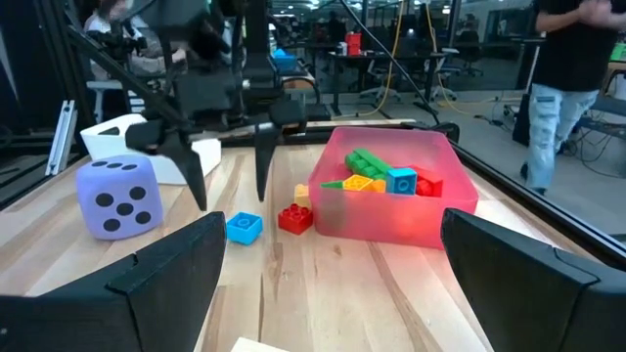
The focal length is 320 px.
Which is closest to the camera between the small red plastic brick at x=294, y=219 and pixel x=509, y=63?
The small red plastic brick at x=294, y=219
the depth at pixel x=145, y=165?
About 386 mm
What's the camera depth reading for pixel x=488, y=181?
About 512 mm
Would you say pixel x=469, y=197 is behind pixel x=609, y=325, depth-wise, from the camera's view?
Yep
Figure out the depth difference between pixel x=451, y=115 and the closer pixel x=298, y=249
About 3605 mm
